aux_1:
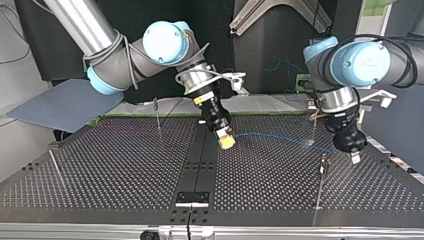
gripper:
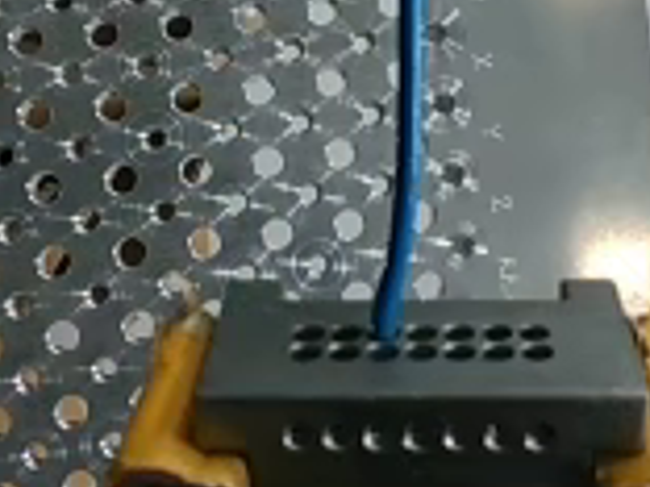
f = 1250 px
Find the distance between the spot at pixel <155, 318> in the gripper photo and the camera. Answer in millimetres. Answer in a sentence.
Looking through the camera, the spot at pixel <155, 318> in the gripper photo is about 342 millimeters away.
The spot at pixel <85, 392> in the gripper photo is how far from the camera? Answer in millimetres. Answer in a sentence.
Looking through the camera, the spot at pixel <85, 392> in the gripper photo is about 341 millimeters away.
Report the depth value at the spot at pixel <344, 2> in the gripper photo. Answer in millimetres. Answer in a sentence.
The depth at the spot at pixel <344, 2> in the gripper photo is 343 millimeters.
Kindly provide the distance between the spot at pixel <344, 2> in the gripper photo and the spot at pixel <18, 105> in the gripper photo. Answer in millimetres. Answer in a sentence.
The real-world distance between the spot at pixel <344, 2> in the gripper photo and the spot at pixel <18, 105> in the gripper photo is approximately 92 millimeters.
